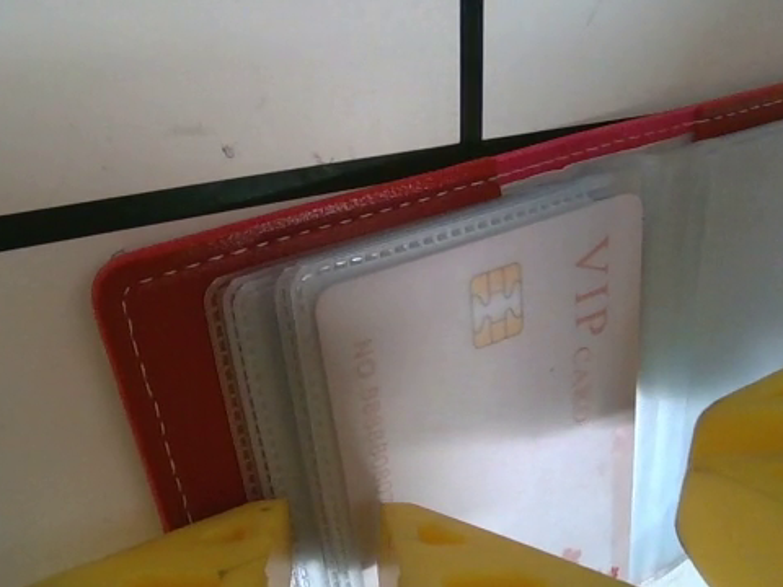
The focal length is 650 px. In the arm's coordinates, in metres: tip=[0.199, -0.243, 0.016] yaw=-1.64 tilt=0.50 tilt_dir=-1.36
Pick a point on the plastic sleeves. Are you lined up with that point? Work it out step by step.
Plastic sleeves: at (273, 392)
Where the gripper would land: (334, 532)
Offset right in the image ≈ -0.008 m
Offset up in the image ≈ 0.024 m
Image right, in the arm's axes = (cos(yaw), sin(yaw)) = (cos(-1.64), sin(-1.64)) = (-0.069, -0.998)
Image up, in the arm's axes = (-sin(yaw), cos(yaw)) = (0.998, -0.069)
Move = offset right · image right + offset up · image up = -0.008 · (-0.069, -0.998) + 0.024 · (0.998, -0.069) = (0.025, 0.006) m
New position = tip + move = (0.199, -0.243) + (0.025, 0.006) = (0.224, -0.237) m
Distance to move = √(0.025² + 0.006²) = 0.026 m
Lined up (within 0.02 m)? 0.026 ≥ 0.02, so no
